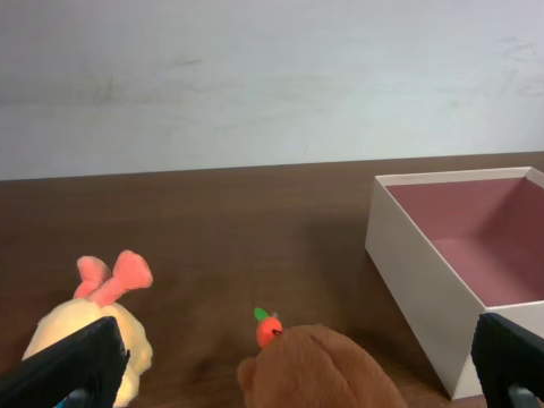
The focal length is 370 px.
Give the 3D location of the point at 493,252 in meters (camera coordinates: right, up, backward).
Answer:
(0.258, -0.056, -0.406)

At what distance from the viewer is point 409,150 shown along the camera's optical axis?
0.657m

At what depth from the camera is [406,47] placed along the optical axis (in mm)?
569

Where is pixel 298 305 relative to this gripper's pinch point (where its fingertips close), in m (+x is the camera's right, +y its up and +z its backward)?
(0.019, -0.062, -0.252)

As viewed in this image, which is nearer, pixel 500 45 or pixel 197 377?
pixel 197 377

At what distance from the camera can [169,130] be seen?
0.592 meters

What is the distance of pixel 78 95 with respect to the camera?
21.81 inches

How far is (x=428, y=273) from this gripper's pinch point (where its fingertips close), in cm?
21.3

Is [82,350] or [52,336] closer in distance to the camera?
[82,350]

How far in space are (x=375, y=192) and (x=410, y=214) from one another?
2.51 inches

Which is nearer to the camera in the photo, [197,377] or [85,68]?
[197,377]

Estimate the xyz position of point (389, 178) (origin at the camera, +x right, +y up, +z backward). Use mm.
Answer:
(123, 27, -377)

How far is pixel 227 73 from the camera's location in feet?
1.838

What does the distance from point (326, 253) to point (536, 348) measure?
351 millimetres

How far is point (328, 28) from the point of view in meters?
0.545

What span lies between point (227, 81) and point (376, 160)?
0.957 ft

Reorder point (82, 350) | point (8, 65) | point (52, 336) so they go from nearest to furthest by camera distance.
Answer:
point (82, 350) → point (52, 336) → point (8, 65)

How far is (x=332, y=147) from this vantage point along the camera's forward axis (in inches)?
25.07

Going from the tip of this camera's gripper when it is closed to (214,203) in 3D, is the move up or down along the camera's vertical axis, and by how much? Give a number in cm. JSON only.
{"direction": "up", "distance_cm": 3.5}

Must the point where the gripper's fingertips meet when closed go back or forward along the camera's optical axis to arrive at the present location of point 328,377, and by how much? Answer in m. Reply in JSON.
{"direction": "forward", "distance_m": 0.085}

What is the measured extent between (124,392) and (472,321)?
0.237m

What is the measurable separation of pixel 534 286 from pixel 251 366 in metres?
0.312

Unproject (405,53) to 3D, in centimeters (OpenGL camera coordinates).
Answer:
(21.4, 24.2, -57.4)

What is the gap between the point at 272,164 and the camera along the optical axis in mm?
639

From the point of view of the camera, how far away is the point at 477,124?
2.124 feet

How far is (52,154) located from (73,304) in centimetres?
41.4

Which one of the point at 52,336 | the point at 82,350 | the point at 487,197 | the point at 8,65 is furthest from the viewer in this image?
the point at 8,65
